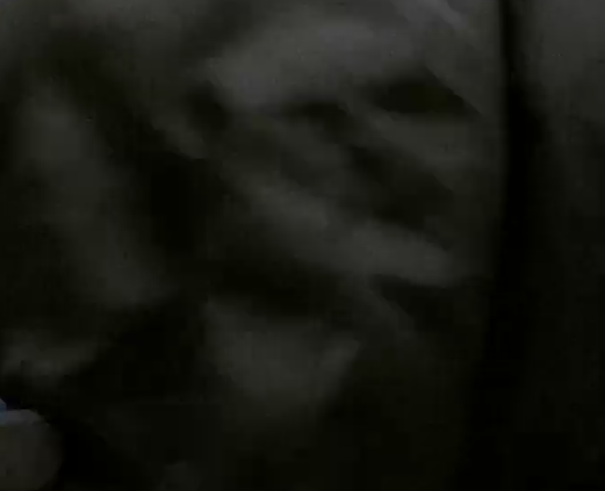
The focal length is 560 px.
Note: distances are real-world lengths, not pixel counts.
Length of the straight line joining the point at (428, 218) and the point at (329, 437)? 0.042 meters
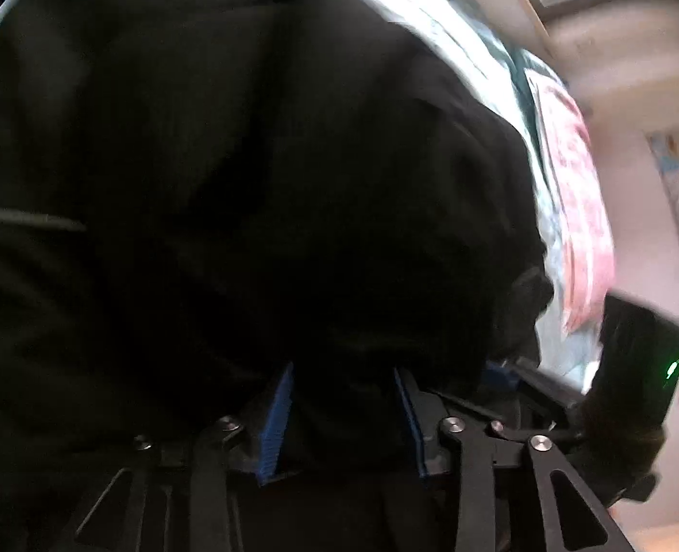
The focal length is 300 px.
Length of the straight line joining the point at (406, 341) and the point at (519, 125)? 0.844 meters
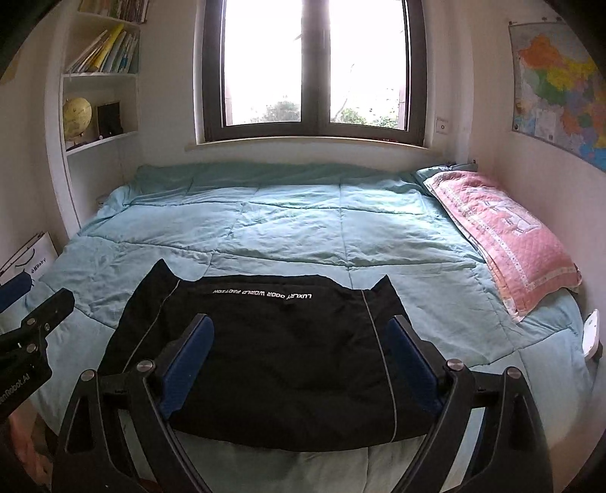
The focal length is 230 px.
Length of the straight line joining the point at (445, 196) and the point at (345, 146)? 0.525 meters
